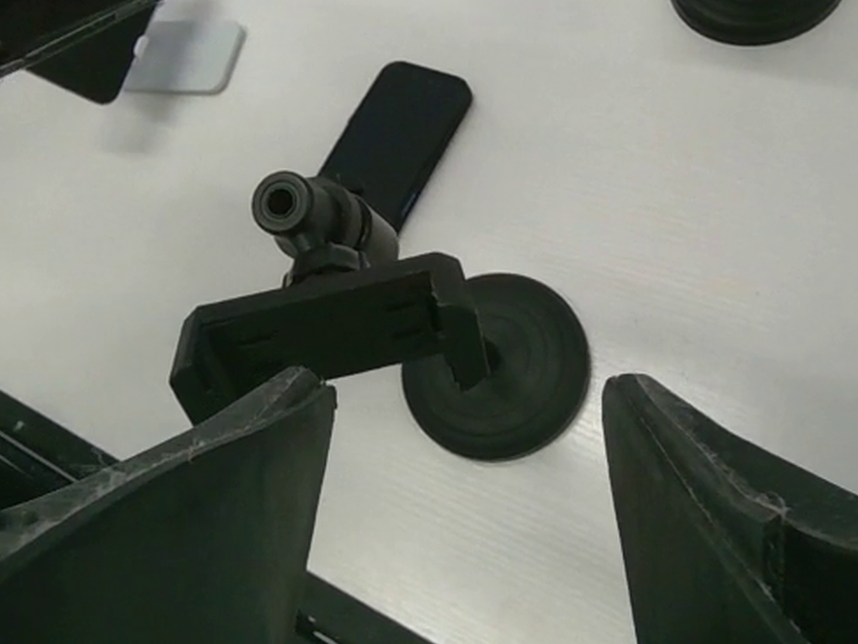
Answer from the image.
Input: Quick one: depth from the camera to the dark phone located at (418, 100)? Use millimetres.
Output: It's roughly 524 millimeters from the lens.
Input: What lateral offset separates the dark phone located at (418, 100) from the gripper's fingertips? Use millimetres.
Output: Close to 39 millimeters left.
